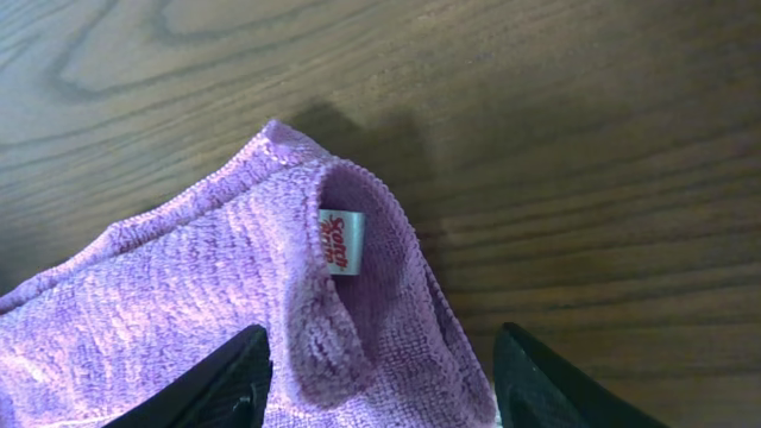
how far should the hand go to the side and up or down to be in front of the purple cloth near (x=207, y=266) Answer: Left: 0.057 m, then up: 0.001 m.
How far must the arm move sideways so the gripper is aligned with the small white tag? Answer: Left: 0.010 m.
